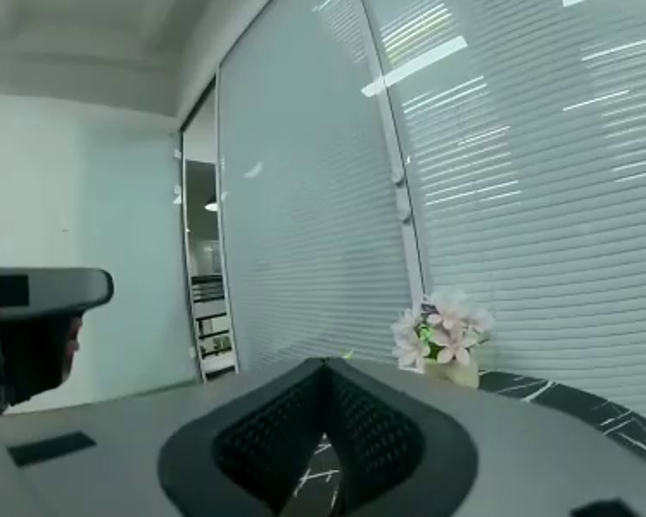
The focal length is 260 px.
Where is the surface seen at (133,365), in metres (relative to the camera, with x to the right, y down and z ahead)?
(-1.460, 0.866, 1.724)

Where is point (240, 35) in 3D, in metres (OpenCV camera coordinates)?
(-0.490, -1.300, 1.176)

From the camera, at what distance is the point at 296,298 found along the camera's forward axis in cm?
101.6

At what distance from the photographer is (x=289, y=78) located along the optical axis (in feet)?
3.074

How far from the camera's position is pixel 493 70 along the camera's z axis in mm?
440

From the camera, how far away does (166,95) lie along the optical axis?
200.4 cm

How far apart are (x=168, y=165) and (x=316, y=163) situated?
6.014ft

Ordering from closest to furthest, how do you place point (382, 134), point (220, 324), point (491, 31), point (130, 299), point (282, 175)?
1. point (491, 31)
2. point (382, 134)
3. point (282, 175)
4. point (130, 299)
5. point (220, 324)

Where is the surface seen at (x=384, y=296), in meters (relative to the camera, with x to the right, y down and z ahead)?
(0.174, 0.109, 0.730)

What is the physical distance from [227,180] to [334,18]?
3.152 feet

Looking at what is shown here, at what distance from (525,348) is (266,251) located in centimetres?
97.2

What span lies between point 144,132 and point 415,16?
2.313m

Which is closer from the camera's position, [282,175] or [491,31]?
[491,31]

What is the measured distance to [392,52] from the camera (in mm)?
610

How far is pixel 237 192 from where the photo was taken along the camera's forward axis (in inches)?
50.34

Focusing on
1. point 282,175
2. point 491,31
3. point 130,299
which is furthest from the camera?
point 130,299

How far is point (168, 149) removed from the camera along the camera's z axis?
201.8 cm

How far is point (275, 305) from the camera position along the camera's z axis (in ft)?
3.667

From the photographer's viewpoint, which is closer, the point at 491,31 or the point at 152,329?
the point at 491,31

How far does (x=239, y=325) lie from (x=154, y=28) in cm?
280.9

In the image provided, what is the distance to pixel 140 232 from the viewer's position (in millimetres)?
1841

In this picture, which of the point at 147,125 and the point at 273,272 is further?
the point at 147,125

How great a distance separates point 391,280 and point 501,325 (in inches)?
11.88
